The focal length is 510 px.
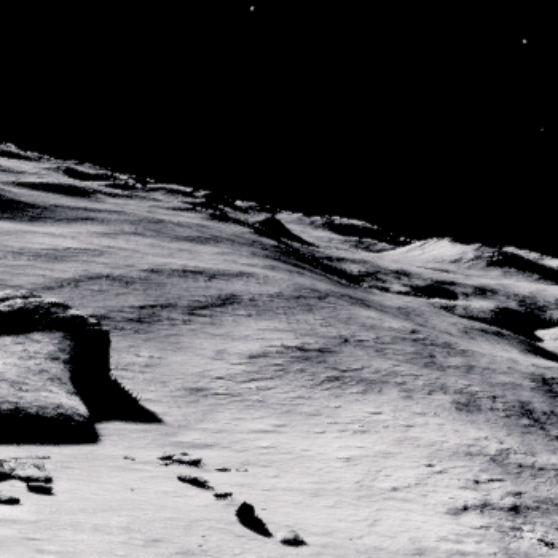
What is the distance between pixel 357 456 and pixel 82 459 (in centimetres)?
1442

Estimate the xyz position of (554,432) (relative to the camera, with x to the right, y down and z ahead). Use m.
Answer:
(24.59, 14.04, 43.49)

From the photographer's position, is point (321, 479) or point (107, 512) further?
point (321, 479)

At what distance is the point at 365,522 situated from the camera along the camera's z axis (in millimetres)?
16912

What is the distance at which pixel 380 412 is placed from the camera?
127ft

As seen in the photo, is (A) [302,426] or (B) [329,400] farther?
(B) [329,400]

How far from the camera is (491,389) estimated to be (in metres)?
53.3

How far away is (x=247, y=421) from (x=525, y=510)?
55.1ft

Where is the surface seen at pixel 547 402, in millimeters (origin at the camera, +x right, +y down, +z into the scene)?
(29168, 13780, 53220)

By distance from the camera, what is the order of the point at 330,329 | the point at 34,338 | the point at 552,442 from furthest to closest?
1. the point at 330,329
2. the point at 552,442
3. the point at 34,338

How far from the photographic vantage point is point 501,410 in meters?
46.6

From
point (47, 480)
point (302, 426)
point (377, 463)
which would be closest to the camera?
point (47, 480)

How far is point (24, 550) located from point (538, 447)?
38435mm

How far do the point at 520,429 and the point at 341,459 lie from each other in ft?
78.3

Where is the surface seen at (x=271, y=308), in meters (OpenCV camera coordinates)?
(-0.96, 4.92, 73.39)

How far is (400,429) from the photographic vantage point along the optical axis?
1359 inches

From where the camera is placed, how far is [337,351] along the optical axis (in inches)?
2266

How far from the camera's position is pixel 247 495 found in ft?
58.8

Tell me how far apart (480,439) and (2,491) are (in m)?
31.8

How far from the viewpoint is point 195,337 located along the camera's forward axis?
55.3 metres

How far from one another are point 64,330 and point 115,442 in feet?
48.7

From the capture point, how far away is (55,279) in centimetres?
6857

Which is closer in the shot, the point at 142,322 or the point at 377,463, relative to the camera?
the point at 377,463
